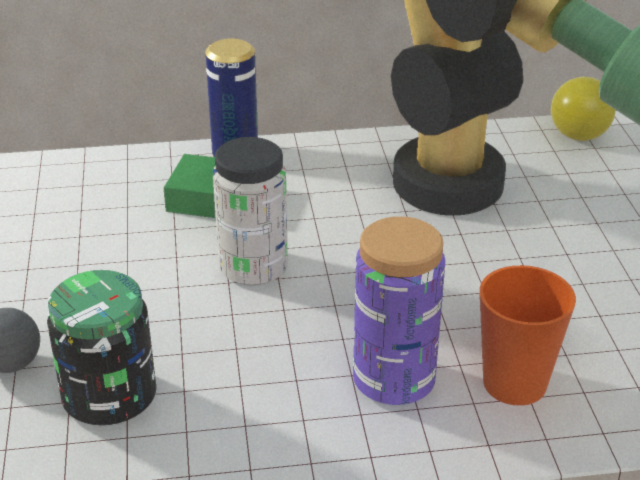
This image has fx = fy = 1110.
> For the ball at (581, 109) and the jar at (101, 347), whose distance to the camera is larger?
The ball
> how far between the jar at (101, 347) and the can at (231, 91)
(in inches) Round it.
16 inches
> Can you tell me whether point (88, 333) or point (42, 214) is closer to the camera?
Point (88, 333)
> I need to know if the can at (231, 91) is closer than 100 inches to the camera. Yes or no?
Yes
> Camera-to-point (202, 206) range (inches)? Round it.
46 inches
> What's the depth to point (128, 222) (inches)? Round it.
46 inches
